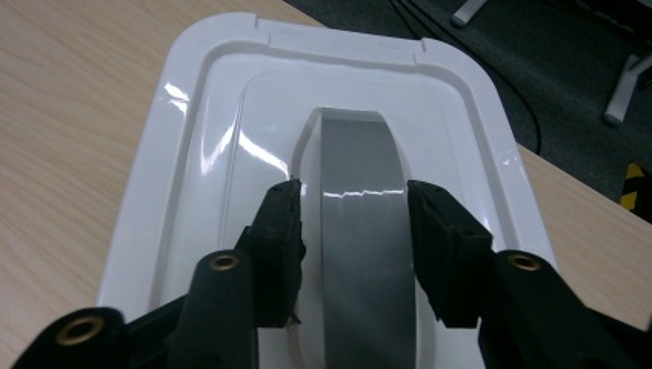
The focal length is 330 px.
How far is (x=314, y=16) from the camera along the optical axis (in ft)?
4.234

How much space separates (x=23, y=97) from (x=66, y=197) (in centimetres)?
10.3

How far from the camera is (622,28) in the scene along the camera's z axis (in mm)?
1650

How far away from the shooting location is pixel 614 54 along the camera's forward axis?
1.544 metres

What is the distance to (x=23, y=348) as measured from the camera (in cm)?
20.1

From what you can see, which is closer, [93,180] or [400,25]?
[93,180]

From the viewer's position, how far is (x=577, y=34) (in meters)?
1.564

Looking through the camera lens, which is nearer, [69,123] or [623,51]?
[69,123]

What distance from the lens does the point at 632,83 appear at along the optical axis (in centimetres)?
140.6

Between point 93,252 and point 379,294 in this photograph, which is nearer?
point 379,294

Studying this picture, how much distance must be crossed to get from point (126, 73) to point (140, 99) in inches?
1.30

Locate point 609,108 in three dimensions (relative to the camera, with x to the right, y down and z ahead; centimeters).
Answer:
(113.0, -30.5, 131.2)

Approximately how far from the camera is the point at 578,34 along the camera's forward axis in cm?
156.5

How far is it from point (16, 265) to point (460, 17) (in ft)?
5.301

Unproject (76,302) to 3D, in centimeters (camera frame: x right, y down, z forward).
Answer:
(-16.2, 7.6, 21.5)

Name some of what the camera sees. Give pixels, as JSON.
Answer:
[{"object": "lid", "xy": [192, 139]}, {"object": "grey strap handle", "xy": [362, 154]}]

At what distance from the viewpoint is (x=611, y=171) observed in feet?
3.949

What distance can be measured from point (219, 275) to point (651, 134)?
185.2cm
